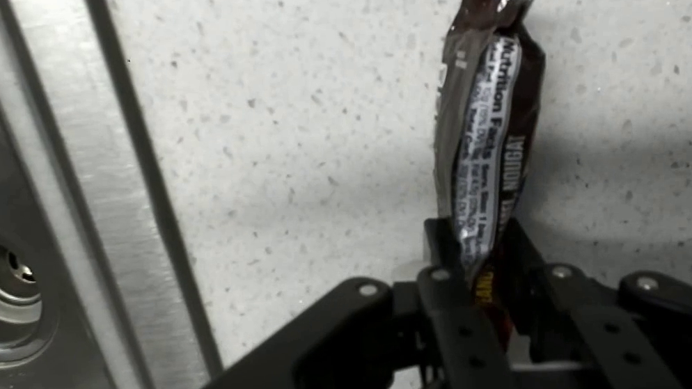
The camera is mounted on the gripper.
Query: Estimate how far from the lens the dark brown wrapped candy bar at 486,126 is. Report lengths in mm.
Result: 131 millimetres
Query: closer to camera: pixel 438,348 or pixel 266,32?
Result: Pixel 438,348
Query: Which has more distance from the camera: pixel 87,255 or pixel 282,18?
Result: Pixel 87,255
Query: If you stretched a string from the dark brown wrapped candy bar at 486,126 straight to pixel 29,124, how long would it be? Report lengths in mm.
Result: 155 millimetres
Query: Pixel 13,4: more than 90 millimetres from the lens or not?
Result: Yes
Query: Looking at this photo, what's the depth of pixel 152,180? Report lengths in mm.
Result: 184 millimetres
